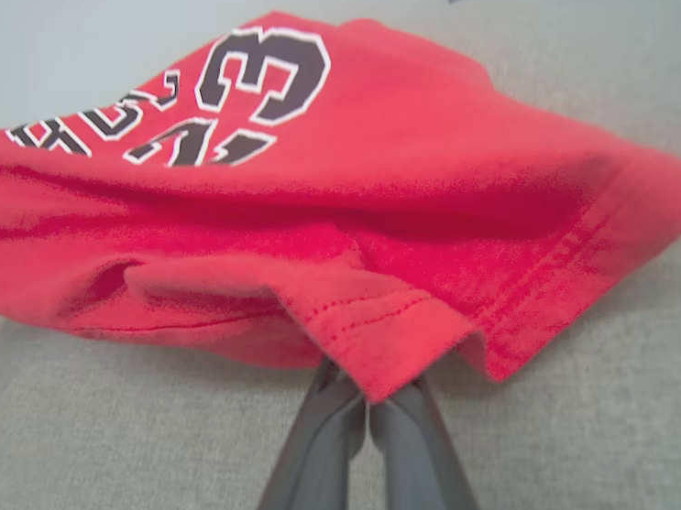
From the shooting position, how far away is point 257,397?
0.581ft

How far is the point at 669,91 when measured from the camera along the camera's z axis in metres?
0.18

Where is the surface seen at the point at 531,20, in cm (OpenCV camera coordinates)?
(9.9, -12.2, 23.5)

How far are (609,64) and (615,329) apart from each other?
14.8 cm

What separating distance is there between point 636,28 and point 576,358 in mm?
188

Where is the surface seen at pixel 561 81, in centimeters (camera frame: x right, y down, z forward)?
(10.7, -8.4, 21.7)

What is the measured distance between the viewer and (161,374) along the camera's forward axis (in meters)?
0.22

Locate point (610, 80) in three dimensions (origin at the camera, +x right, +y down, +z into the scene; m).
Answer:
(0.121, -0.078, 0.199)

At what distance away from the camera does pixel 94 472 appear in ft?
0.67

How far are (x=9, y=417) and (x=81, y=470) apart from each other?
0.369 feet

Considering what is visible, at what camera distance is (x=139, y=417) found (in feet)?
0.69

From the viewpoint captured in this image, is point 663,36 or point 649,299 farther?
point 663,36

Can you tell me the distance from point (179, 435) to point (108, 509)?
1.65 inches

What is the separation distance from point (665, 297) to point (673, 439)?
4.1 cm

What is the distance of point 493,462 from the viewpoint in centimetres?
11.7

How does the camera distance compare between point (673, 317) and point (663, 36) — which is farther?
point (663, 36)

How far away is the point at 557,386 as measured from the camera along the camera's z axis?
121 mm

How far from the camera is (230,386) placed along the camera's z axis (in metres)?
0.19

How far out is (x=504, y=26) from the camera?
0.24 metres
